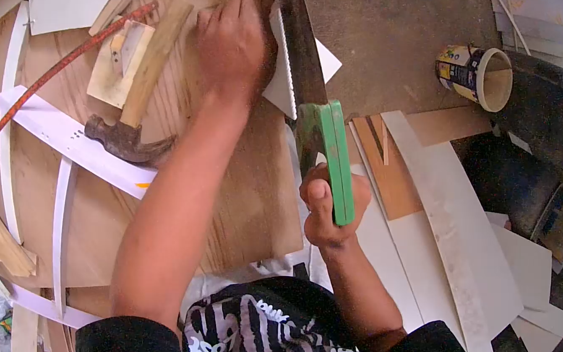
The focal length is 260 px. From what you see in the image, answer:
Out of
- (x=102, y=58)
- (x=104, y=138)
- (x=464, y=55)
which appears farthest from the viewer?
(x=464, y=55)

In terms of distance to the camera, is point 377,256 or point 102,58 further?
point 377,256

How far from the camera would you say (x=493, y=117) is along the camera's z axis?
1070 mm

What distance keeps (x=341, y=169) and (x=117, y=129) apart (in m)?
0.28

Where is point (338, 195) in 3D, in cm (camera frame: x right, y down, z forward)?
(5.4, 1.8, 24.3)

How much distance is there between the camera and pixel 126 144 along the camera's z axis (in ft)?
0.97

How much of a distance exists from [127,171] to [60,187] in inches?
4.89

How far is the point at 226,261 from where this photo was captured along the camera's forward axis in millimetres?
466

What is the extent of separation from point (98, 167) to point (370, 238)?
1033 mm

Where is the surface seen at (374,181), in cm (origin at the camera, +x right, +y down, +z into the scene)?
(42.1, 2.4, 111.6)

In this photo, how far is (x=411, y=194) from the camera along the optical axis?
1057 mm

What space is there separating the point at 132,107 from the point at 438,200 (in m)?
1.19

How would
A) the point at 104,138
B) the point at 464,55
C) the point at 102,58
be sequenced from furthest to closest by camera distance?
the point at 464,55 → the point at 104,138 → the point at 102,58

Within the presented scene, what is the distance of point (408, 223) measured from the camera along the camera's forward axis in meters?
1.02

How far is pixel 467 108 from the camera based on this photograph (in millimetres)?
1134

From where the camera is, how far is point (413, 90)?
3.868 feet

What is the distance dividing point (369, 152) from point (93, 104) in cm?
112.4

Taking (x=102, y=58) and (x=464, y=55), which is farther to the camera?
(x=464, y=55)

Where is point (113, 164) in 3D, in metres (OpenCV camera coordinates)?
(-0.218, -0.014, 0.283)

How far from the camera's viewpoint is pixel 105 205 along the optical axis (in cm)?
36.6

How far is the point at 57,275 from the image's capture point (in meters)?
0.34

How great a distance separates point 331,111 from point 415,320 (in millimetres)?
969
